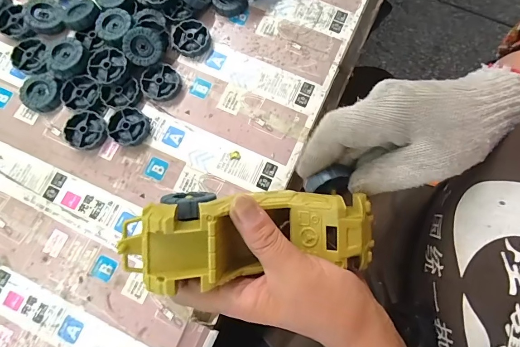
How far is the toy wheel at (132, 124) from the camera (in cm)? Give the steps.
Edges: (107, 128), (151, 128)
True span: about 4.6 cm
Span in pixels = 151 - 107 = 44 px
Focal length: about 340 px
Depth = focal length * true span / span in pixels = 340 * 4.6 / 44 = 35.5 cm
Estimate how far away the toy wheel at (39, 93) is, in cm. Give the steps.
Edges: (19, 93), (60, 93)
True span: about 4.4 cm
Span in pixels = 60 - 19 = 41 px
Depth = focal length * true span / span in pixels = 340 * 4.4 / 41 = 36.5 cm
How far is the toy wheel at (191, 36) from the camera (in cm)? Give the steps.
Edges: (171, 39), (211, 39)
True span: about 4.5 cm
Span in pixels = 211 - 171 = 40 px
Depth = focal length * true span / span in pixels = 340 * 4.5 / 40 = 38.2 cm
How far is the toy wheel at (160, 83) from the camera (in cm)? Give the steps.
Edges: (139, 82), (182, 82)
True span: about 4.6 cm
Span in pixels = 182 - 139 = 43 px
Depth = focal length * true span / span in pixels = 340 * 4.6 / 43 = 36.4 cm
